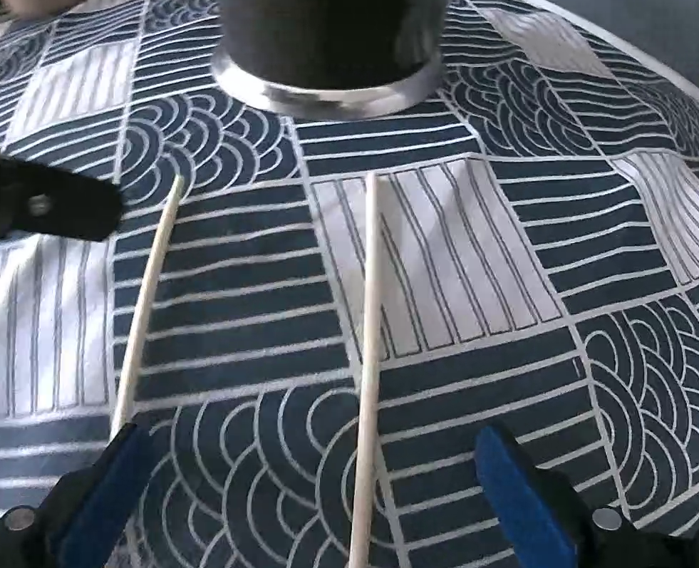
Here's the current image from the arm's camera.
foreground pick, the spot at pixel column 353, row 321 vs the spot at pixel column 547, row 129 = spot at pixel column 353, row 321
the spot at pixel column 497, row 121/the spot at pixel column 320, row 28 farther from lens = spot at pixel column 497, row 121
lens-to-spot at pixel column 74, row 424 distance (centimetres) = 11
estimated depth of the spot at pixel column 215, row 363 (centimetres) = 13
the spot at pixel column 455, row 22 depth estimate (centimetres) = 24
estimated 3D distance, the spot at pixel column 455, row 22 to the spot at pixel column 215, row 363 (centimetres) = 25
